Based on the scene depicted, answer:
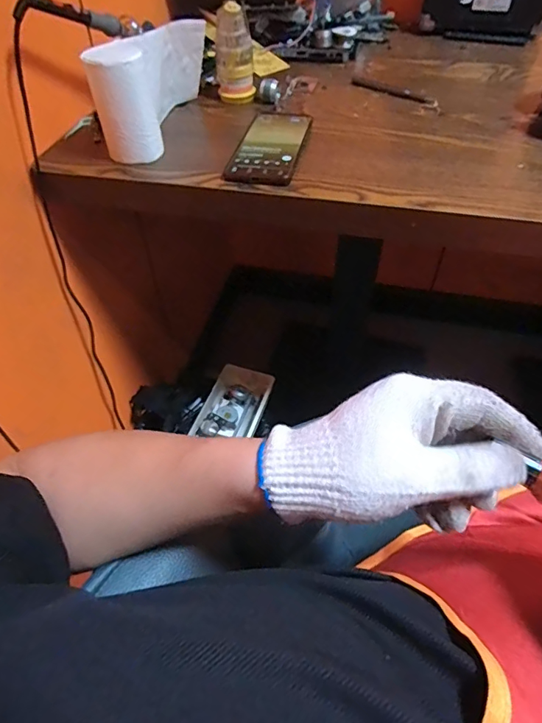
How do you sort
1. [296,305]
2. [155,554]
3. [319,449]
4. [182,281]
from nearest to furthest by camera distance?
[319,449]
[155,554]
[182,281]
[296,305]

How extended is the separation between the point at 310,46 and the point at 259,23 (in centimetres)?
9.0

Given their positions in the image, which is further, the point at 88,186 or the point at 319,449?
the point at 88,186

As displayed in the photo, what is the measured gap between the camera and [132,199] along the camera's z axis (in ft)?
2.270

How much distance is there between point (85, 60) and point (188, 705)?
51.3 cm

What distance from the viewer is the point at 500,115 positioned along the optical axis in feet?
1.971

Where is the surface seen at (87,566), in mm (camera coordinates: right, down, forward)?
(-130, 145, 327)

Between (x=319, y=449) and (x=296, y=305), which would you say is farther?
(x=296, y=305)

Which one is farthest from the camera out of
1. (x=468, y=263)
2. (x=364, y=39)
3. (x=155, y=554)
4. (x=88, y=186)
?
(x=468, y=263)

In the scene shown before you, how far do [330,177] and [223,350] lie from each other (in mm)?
1029

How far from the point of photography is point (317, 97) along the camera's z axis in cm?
62.7

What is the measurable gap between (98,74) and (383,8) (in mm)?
623

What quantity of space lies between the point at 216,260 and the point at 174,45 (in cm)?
55.8

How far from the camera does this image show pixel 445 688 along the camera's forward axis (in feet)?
0.708

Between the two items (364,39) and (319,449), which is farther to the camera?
(364,39)

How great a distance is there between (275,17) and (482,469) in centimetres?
79.8

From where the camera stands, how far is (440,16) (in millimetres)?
766

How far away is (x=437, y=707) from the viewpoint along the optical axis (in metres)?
0.202

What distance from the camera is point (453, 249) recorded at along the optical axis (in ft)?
4.017

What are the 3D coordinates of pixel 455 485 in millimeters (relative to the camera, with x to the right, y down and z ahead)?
(99, 67, 248)

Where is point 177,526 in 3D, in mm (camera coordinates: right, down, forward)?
(-63, 110, 310)

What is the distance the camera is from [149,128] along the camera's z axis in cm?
50.3

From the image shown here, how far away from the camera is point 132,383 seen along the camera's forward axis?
34.49 inches
